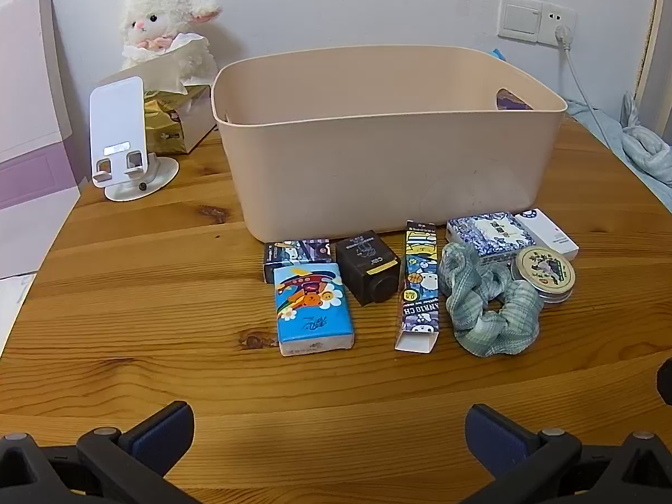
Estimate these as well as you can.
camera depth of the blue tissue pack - 27 cm
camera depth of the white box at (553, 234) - 32 cm
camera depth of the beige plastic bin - 28 cm
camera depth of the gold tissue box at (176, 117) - 43 cm
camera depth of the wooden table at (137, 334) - 29 cm
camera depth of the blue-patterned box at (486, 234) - 31 cm
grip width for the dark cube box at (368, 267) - 4 cm
